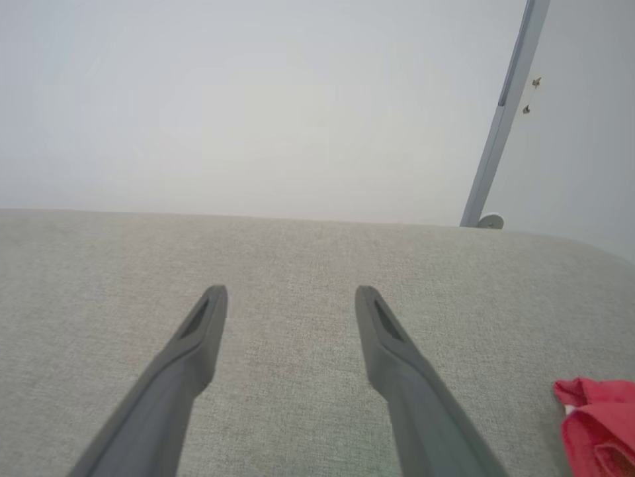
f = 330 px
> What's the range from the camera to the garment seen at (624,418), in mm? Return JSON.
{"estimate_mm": 164}
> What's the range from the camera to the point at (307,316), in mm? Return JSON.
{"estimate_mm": 253}
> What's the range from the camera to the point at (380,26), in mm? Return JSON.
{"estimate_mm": 419}
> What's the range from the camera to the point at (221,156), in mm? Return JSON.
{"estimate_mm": 526}
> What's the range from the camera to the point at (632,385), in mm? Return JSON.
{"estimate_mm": 200}
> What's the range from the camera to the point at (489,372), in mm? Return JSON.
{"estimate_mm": 227}
